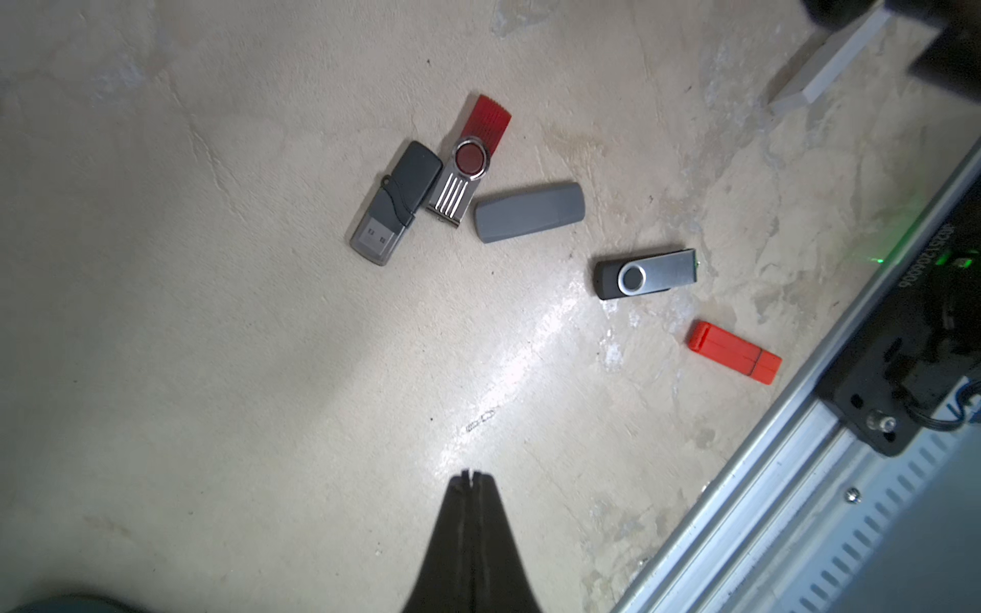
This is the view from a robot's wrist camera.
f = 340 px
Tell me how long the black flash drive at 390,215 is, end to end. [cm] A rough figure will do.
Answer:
5
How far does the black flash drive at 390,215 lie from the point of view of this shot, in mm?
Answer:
152
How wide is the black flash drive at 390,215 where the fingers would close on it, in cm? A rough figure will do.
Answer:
2
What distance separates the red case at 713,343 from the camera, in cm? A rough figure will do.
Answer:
19
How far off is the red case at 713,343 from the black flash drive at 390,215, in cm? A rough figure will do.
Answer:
18
